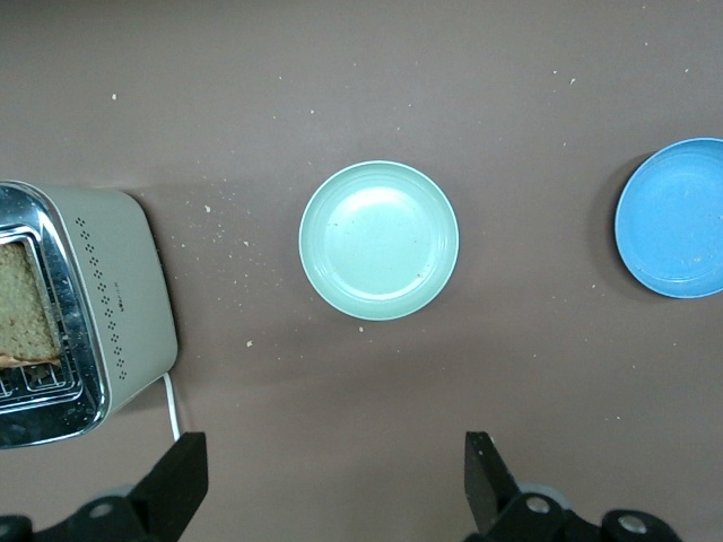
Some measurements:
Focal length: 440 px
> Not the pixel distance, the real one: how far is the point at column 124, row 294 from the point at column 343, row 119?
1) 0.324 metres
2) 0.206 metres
1
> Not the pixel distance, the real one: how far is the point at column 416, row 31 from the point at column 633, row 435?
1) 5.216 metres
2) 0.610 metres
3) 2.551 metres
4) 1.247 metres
2
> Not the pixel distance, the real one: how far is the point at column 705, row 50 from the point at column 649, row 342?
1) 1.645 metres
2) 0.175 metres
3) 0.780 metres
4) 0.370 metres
4
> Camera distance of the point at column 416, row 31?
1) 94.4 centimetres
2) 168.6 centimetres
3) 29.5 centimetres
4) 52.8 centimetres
4
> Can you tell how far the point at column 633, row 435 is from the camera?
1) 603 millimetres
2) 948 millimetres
1
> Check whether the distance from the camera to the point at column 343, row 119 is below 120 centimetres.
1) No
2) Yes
2
